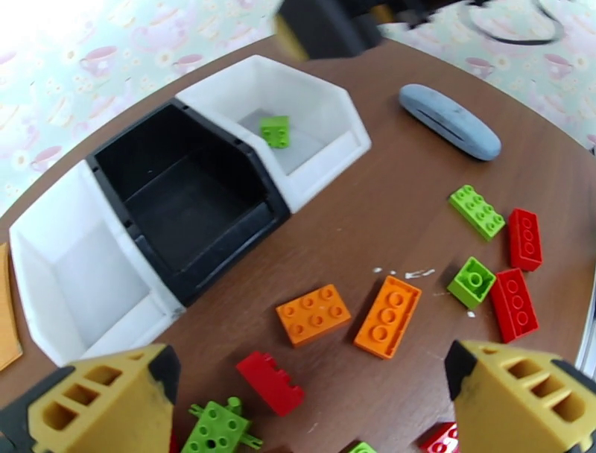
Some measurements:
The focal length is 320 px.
Pick the farther one: point [145, 440] or the loose legos near [312, 314]. loose legos near [312, 314]
How far into the scene is point [365, 106], counting from the camera? Give it in inches. Leave out the unit. 16
How far away from the viewer does point [208, 194] sit? Give it in inches. Leave out the unit. 13
Is point [333, 282] further back in the scene than point [513, 179]? No.
Compare point [334, 328] with point [367, 261]: which one is closer to the camera? point [334, 328]
The loose legos near [312, 314] from point [208, 194], distance? Give it in inches. Leave out the unit. 7
Could you tell me how far apart point [333, 282] and point [365, 106] really are? Give it in inches. Leave out the unit. 10
If you measured straight from point [145, 440] to point [513, 179] with a ruler, what would you get? Give it in inches. Leave out the unit. 17
